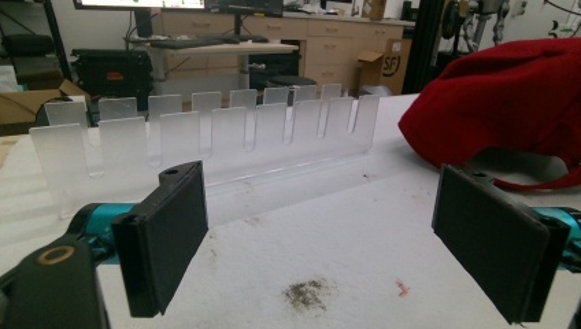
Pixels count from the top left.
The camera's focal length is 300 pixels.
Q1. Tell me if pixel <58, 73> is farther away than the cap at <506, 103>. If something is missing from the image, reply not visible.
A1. Yes

